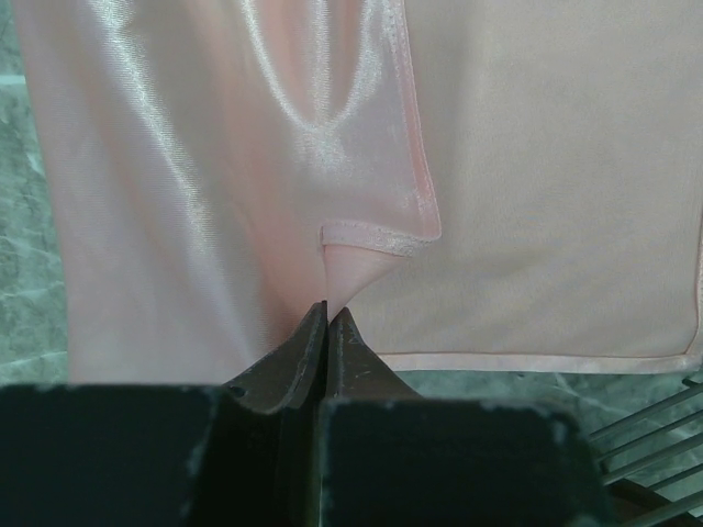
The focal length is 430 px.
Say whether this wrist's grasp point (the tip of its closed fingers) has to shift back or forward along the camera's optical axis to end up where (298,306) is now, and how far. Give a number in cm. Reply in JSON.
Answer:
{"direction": "forward", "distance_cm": 4.3}

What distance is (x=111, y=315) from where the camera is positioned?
0.193 meters

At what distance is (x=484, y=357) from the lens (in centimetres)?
21.1

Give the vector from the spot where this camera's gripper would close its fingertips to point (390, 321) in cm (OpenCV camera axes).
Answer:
(2.5, 0.8, 5.6)

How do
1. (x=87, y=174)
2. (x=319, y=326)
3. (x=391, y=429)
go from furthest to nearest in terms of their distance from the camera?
(x=87, y=174) > (x=319, y=326) > (x=391, y=429)

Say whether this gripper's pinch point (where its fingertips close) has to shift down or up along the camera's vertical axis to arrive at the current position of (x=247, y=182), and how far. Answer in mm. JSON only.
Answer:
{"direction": "up", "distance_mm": 54}

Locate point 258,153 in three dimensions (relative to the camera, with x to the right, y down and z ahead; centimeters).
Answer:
(-3.9, -4.8, 18.3)

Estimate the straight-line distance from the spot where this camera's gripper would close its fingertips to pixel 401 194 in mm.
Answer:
68

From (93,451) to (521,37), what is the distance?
7.89 inches

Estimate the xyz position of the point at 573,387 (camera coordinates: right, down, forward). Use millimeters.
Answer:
(114, 61, 216)

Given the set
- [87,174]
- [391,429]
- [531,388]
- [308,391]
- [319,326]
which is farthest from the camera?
[531,388]

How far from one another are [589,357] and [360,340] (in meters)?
0.157

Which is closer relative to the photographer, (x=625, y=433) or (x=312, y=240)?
(x=312, y=240)

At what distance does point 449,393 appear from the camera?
0.709 feet

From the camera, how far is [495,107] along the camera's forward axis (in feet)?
0.596

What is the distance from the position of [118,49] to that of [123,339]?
4.79 inches

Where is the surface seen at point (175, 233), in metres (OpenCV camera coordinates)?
(-0.073, -0.014, 0.180)

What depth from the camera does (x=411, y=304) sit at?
203 mm

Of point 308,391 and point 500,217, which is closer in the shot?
point 308,391

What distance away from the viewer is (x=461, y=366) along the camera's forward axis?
0.212m

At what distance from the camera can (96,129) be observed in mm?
175

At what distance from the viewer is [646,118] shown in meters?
0.184

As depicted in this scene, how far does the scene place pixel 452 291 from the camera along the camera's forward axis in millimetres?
202

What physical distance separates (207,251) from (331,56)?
95mm

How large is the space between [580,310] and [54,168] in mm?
246

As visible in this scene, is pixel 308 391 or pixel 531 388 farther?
pixel 531 388

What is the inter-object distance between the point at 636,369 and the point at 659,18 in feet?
0.524
